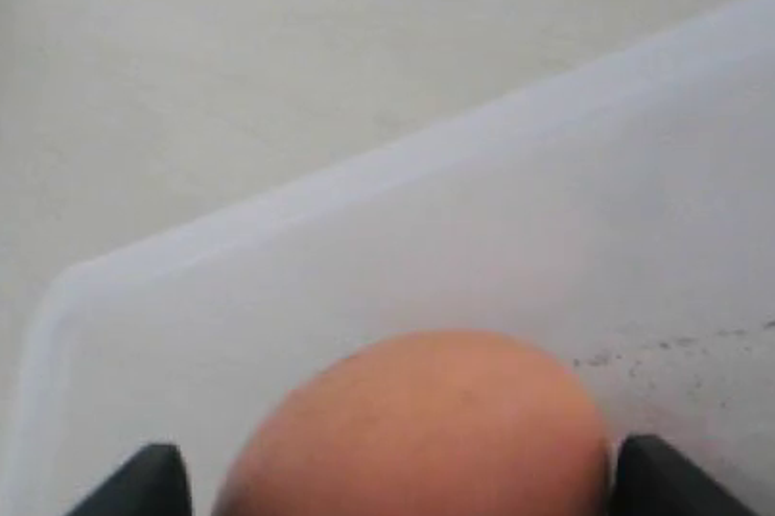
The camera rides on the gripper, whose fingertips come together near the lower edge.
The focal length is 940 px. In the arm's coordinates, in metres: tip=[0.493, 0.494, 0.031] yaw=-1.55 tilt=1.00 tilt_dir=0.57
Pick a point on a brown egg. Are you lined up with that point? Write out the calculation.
Brown egg: pixel (407, 513)
Spot straight below the gripper: (402, 507)
Gap right in the picture: about 0.012 m
Gap up in the picture: about -0.003 m
Picture right, in the arm's axes = (cos(yaw), sin(yaw)) = (cos(-1.55), sin(-1.55)) = (0.021, -1.000)
Picture up, in the arm's axes = (-sin(yaw), cos(yaw)) = (1.000, 0.021)
Move = gap right * picture right + gap up * picture up = 0.012 * (0.021, -1.000) + (-0.003) * (1.000, 0.021) = (-0.003, -0.012) m
Goal = tip + move = (0.493, 0.494) + (-0.003, -0.012) = (0.490, 0.482) m
Length of the move = sqrt((-0.003)^2 + (-0.012)^2) = 0.012 m
Lined up (within 0.02 m)? 0.012 < 0.02, so yes
